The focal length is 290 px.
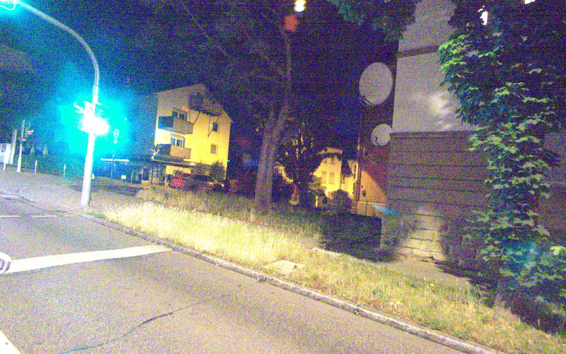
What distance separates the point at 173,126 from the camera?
29.2 meters

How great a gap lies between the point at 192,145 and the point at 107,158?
31.3ft

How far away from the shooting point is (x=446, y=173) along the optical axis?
6668 mm

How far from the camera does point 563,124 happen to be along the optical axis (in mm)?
3560

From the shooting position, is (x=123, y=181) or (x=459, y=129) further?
(x=123, y=181)

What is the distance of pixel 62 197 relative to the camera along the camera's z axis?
10.6m

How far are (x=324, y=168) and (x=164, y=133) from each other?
21.7 m

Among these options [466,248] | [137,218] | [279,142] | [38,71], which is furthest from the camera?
[38,71]

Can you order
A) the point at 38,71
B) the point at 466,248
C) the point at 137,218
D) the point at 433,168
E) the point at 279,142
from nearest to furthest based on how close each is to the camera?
the point at 466,248 → the point at 433,168 → the point at 137,218 → the point at 279,142 → the point at 38,71

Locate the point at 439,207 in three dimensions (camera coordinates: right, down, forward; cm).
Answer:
(360, 50, 672)

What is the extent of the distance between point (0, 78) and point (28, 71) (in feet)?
12.4

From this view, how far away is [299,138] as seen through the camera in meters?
22.5

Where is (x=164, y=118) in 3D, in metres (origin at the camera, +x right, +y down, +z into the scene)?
(-12.29, -6.55, 29.72)

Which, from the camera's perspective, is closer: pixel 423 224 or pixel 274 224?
pixel 423 224

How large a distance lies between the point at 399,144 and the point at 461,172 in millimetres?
1496

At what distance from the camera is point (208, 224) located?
24.8 feet

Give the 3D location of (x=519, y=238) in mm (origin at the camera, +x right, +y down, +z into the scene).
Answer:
(3072, 671, 3803)

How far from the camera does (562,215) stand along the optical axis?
562 cm

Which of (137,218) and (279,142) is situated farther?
(279,142)

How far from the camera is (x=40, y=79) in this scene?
2142 centimetres

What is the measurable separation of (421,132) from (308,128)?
13537 millimetres

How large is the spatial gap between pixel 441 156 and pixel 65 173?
28251mm

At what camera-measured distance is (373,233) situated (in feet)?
33.8
